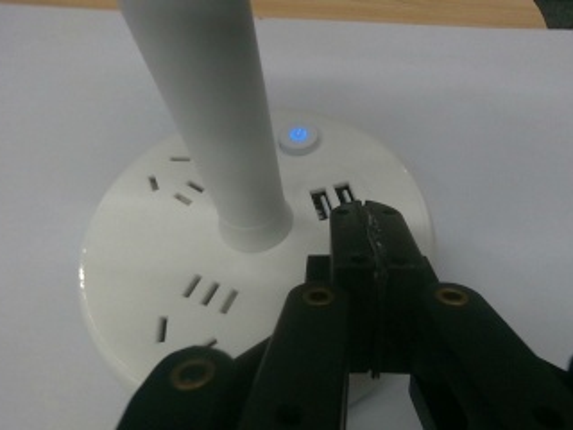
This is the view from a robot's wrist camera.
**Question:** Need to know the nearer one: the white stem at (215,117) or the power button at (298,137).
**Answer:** white stem

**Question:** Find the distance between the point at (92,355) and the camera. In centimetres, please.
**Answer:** 14.2

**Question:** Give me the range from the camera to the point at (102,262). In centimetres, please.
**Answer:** 13.0

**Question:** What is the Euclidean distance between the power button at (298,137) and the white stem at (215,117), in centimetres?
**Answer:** 7.0

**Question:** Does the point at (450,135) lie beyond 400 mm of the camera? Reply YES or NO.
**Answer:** NO.

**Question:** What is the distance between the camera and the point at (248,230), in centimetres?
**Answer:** 12.1

